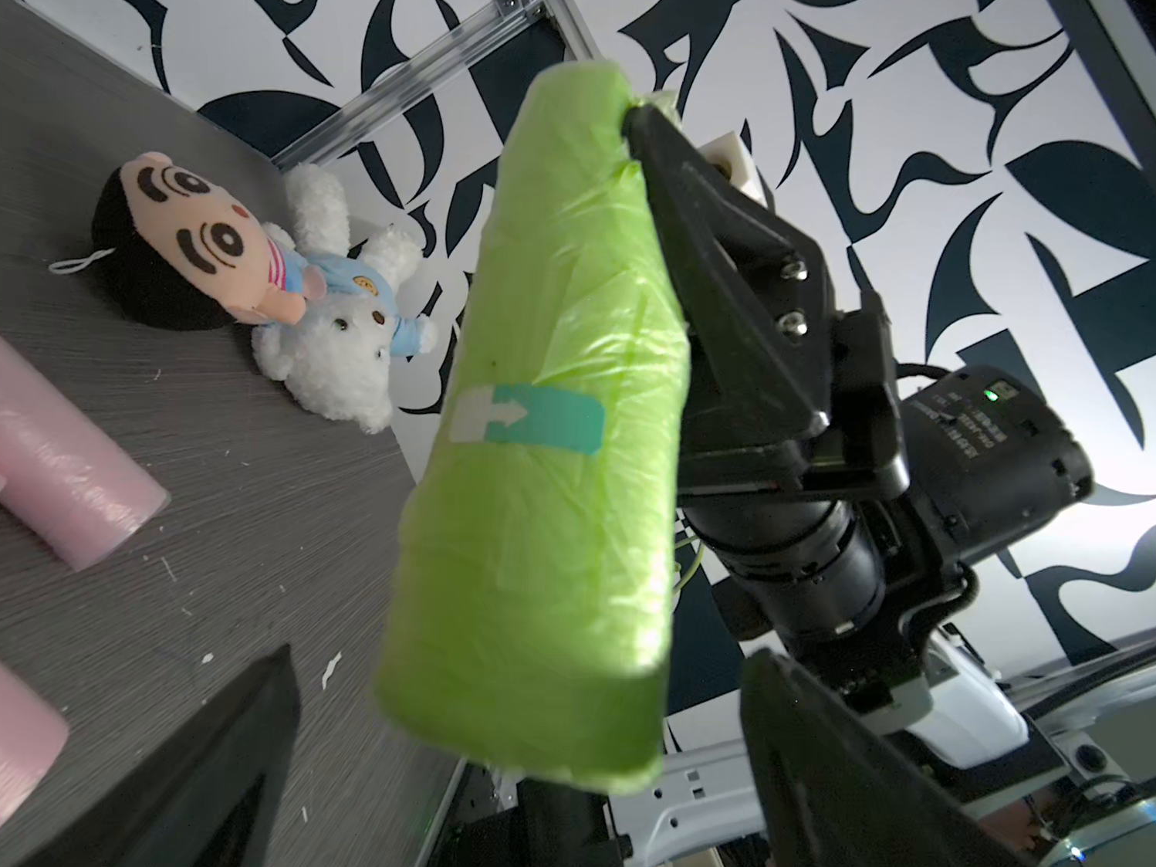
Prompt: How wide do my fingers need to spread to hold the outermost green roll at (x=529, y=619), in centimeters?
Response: 4.5

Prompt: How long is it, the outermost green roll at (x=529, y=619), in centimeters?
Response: 13.2

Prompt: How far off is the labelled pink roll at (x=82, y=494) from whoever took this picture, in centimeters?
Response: 25.2

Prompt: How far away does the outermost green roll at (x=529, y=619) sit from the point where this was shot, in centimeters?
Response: 7.8

